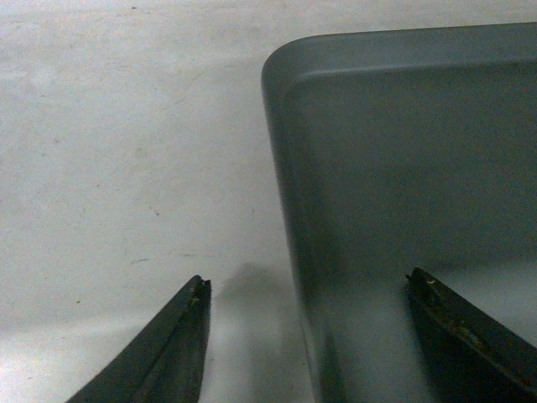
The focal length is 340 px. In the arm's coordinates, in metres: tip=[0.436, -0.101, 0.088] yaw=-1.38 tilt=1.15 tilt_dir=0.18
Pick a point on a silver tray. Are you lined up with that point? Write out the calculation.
Silver tray: pixel (403, 168)
Spot straight below the gripper: (304, 284)
Offset right in the picture ≈ 0.043 m
Offset up in the picture ≈ 0.051 m
Picture right, in the arm's axes = (cos(yaw), sin(yaw)) = (cos(-1.38), sin(-1.38)) = (0.190, -0.982)
Picture up, in the arm's axes = (-sin(yaw), cos(yaw)) = (0.982, 0.190)
Move = offset right × picture right + offset up × picture up = 0.043 × (0.190, -0.982) + 0.051 × (0.982, 0.190) = (0.058, -0.033) m
Target = tip + move = (0.436, -0.101) + (0.058, -0.033) = (0.494, -0.134) m
Length of the move = √(0.058² + (-0.033)²) = 0.067 m
Lined up (within 0.02 m)? 0.067 ≥ 0.02, so no
